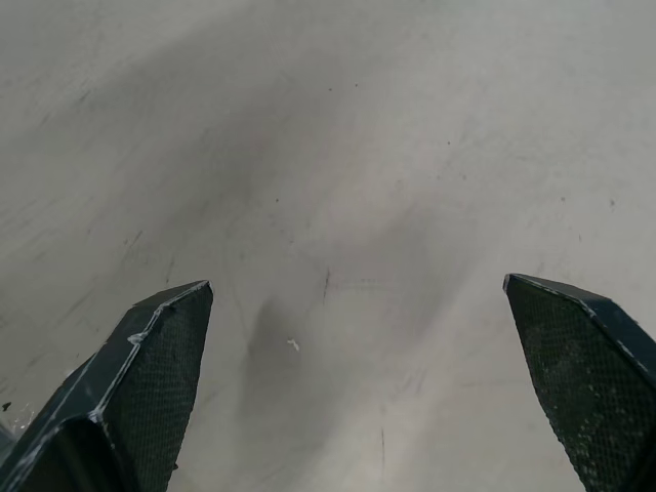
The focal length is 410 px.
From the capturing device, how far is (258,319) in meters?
0.12

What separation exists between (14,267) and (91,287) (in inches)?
0.99

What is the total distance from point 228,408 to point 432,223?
0.09 metres

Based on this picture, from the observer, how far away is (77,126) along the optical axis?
14.5 centimetres

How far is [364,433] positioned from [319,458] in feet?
0.05

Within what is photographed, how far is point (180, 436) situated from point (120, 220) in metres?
0.08

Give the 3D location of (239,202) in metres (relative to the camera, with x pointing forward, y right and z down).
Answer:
(0.137, -0.028, -0.015)

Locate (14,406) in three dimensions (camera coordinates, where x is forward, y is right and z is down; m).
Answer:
(0.107, -0.082, 0.043)

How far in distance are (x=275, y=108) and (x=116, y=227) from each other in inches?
2.80

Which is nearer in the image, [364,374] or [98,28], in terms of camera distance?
[364,374]

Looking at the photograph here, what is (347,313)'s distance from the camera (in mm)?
125

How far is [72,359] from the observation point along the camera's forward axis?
113 mm

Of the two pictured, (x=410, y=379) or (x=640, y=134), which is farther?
(x=640, y=134)

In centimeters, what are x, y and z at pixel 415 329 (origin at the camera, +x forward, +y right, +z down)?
(12.4, 2.8, 2.6)

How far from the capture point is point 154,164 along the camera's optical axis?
0.14 m

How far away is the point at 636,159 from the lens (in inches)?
6.16

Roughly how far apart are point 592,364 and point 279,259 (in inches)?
3.45

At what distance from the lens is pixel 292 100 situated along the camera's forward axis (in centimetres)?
15.5

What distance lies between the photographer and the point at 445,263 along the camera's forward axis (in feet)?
0.44

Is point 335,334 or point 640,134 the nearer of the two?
point 335,334

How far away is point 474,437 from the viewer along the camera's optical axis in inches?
4.40
